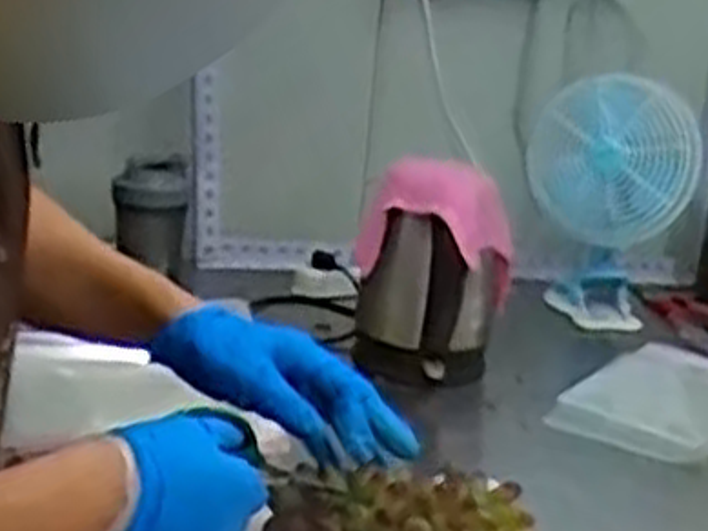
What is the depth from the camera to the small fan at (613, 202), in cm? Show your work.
Edges: (616, 73), (616, 332)
Physical size parallel to the image plane ≈ 31.3 cm
Size in the image = 332 − 73 = 259 px
Focal length ≈ 1310 px
Depth = focal length × physical size ÷ size in the image = 1310 × 31.3 ÷ 259 = 158.3 cm
